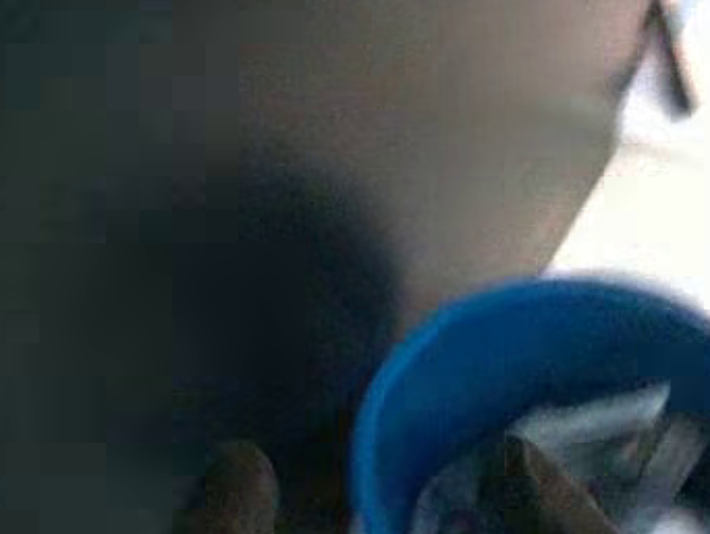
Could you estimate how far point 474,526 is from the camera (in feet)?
1.940

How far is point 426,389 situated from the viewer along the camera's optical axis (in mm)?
576

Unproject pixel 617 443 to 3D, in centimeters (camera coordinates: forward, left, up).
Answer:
(58.7, -18.3, -12.3)

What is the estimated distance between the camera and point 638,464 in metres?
0.564

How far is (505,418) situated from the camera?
65.9cm

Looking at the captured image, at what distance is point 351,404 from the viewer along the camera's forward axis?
0.556 metres

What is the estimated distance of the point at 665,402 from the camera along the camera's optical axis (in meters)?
0.594

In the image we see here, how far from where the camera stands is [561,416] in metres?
0.622

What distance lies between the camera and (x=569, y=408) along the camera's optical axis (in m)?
0.654

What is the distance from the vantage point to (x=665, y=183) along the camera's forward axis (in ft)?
3.028

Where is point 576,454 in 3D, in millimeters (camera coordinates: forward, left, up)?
(595, -157, -133)
